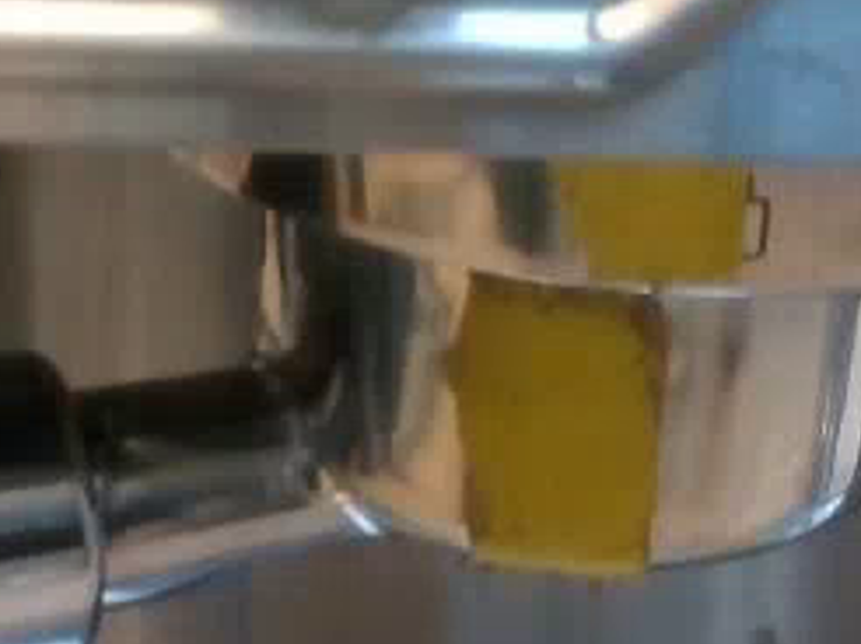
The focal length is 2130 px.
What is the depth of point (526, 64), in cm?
12.5
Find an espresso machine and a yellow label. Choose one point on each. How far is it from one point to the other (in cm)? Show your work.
Espresso machine: pixel (848, 201), depth ≈ 14.6 cm
Yellow label: pixel (554, 369), depth ≈ 17.1 cm
Gap across the image ≈ 2.1 cm
Depth gap = 17.1 − 14.6 = 2.5 cm
Straight-line distance = √(gap across the image² + depth gap²) = √(2.1² + 2.5²) = 3.3 cm
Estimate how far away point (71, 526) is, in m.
0.188
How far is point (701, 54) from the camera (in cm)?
12.5
